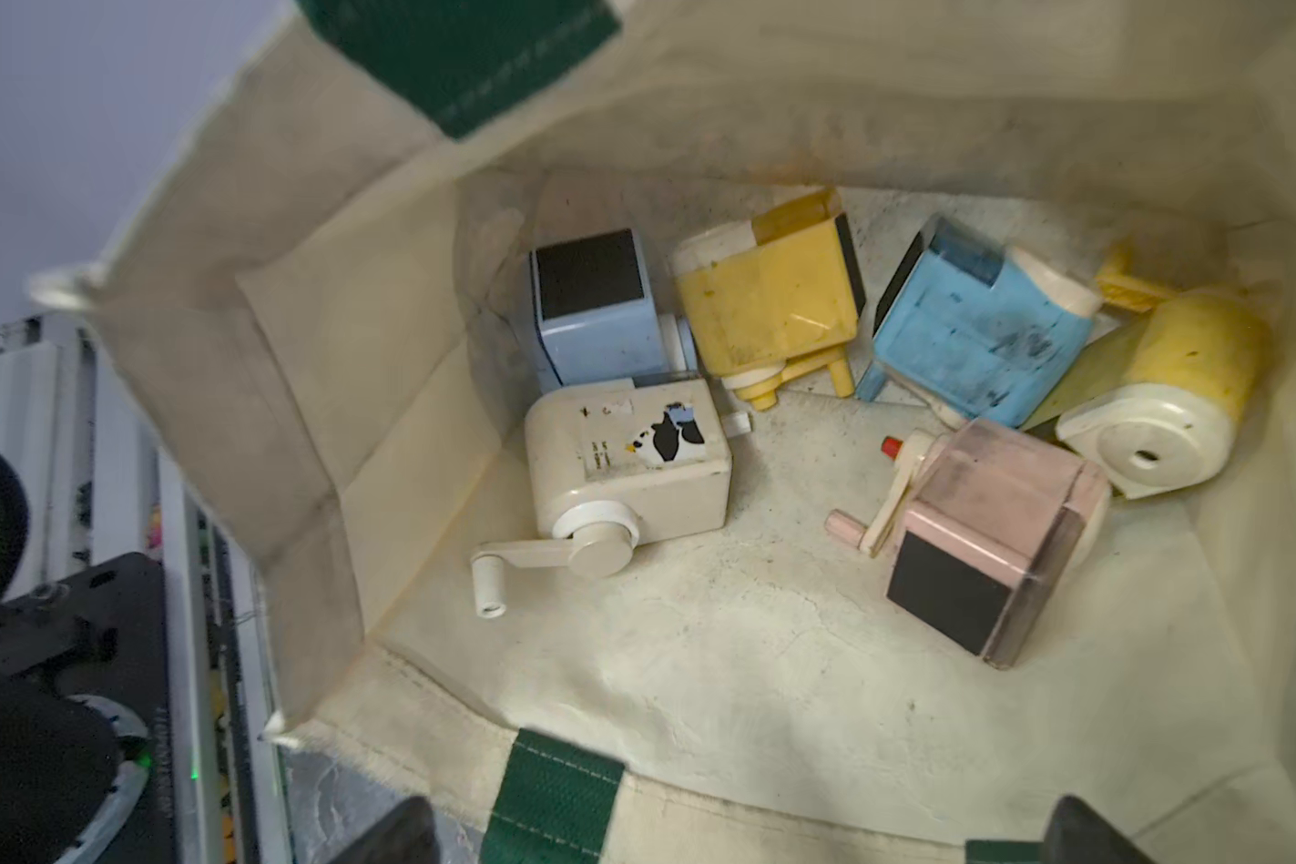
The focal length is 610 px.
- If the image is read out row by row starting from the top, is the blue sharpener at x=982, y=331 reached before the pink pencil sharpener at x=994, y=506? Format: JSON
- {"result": "yes"}
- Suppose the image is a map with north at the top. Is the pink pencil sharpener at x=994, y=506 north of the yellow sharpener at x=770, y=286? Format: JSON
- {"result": "no"}
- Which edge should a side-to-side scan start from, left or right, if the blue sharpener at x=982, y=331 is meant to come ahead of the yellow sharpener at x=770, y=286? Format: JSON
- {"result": "right"}
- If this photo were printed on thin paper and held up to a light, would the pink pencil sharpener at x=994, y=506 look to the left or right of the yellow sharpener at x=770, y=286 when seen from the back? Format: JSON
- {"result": "left"}
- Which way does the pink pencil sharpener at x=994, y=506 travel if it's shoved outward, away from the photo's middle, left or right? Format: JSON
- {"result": "right"}
